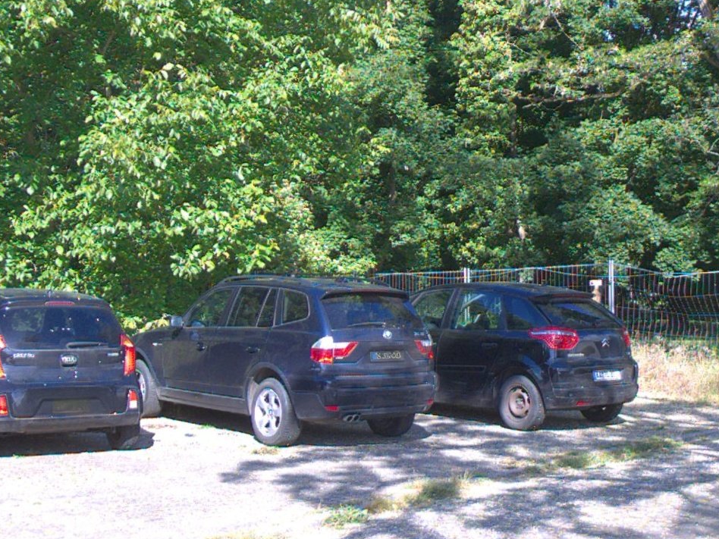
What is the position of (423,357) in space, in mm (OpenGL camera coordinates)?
(679, -886, -12862)

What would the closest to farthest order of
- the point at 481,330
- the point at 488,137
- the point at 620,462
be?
the point at 620,462 → the point at 481,330 → the point at 488,137

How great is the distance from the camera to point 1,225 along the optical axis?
20731 millimetres

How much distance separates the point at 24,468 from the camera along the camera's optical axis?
1074 cm

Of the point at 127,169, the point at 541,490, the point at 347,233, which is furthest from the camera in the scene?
the point at 347,233

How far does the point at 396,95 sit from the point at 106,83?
52.5ft

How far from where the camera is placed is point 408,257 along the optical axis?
37.9 m

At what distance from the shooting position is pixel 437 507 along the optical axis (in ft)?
30.3

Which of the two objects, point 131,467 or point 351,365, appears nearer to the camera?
point 131,467

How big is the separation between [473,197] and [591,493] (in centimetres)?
2514

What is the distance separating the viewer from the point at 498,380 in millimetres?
14568

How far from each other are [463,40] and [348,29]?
1985 cm

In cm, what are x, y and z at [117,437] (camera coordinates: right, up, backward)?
(-234, -155, -1193)

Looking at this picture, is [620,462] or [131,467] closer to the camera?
[131,467]

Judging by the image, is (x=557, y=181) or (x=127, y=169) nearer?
(x=127, y=169)

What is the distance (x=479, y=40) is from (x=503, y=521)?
103 feet

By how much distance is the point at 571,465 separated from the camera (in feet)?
38.6

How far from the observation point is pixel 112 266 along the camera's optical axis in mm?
20502

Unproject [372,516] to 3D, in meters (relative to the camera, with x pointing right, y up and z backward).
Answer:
(0.09, -1.71, -8.86)

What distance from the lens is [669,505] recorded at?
9138 mm

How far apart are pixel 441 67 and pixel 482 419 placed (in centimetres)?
3013

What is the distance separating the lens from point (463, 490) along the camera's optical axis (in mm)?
10023

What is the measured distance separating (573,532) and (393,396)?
4.43 m
